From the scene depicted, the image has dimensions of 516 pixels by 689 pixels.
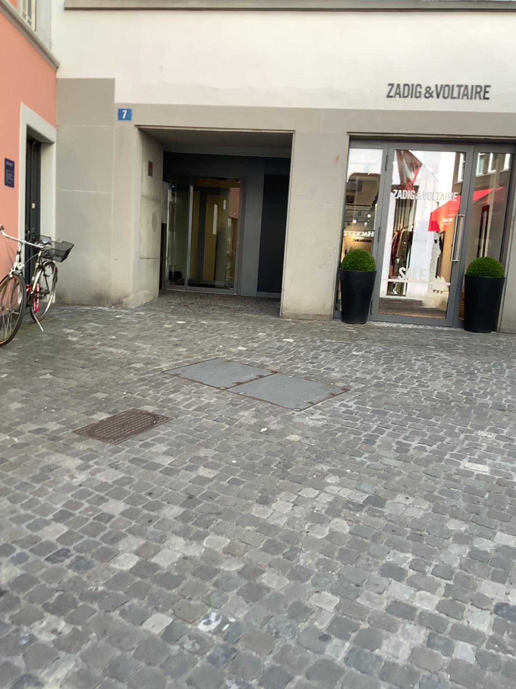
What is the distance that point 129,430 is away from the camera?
3467 millimetres

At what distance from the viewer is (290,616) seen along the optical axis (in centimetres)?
191

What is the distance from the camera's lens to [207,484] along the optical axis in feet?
9.23

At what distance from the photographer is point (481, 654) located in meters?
1.78

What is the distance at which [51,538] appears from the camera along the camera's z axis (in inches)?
91.4

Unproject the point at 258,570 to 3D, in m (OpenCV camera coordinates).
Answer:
(0.00, 0.85, 2.15)

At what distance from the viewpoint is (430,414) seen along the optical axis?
156 inches

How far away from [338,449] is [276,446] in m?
0.36

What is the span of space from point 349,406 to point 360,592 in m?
2.08

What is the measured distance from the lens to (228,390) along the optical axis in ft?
14.2

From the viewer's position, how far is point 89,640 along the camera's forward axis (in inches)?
70.0

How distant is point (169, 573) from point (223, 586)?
0.70 feet

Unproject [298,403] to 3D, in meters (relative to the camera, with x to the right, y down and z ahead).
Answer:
(0.28, 0.44, 4.08)

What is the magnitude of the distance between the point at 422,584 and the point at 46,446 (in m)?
2.11

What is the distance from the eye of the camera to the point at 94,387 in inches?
169

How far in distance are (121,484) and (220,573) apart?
2.83 ft

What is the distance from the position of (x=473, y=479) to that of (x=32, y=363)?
361 cm

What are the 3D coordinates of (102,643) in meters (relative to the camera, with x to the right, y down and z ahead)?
(-0.48, 0.93, 1.77)
